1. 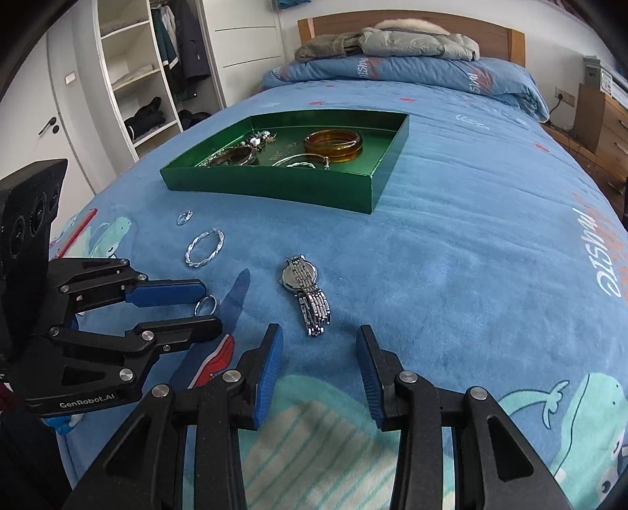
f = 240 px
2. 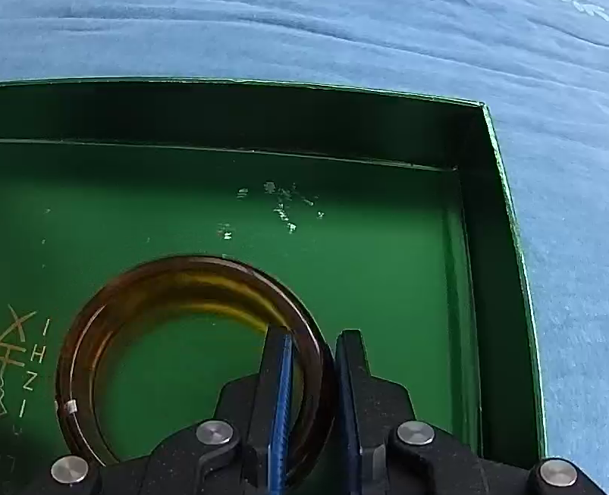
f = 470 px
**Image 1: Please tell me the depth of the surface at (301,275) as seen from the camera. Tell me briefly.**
Approximately 147mm.

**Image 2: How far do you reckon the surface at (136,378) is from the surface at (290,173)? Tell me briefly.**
Somewhere around 88mm.

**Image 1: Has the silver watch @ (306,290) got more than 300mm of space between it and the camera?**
No.

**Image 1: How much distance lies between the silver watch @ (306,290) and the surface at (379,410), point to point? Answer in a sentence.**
It's about 84mm.

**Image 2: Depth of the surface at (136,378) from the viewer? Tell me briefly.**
Close to 124mm.

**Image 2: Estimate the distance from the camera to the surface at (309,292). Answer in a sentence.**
The camera is 144mm from the surface at (309,292).

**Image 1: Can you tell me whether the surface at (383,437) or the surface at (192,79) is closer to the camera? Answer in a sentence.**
That's the surface at (383,437).

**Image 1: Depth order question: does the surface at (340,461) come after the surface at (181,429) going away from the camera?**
Yes.

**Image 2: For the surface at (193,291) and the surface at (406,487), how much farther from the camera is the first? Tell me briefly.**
by 63mm

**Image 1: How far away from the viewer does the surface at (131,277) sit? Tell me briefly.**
Close to 126mm.

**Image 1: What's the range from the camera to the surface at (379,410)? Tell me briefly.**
67mm, roughly.

